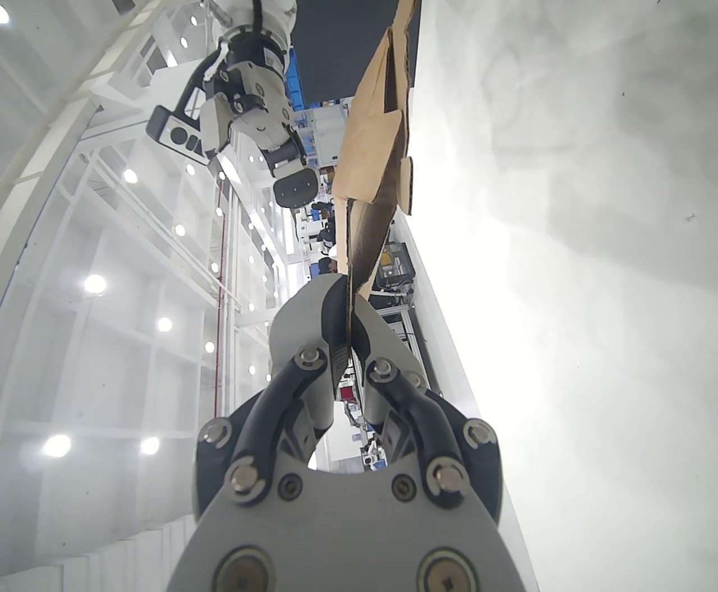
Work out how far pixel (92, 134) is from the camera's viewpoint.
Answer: 414.6 centimetres
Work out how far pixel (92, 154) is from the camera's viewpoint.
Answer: 422.0 centimetres
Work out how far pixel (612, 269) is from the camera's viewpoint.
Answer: 20.4 centimetres
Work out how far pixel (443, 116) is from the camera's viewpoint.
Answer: 41.5 centimetres
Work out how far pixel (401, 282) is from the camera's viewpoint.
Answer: 318.5 centimetres
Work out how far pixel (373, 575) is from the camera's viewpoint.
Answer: 4.5 centimetres
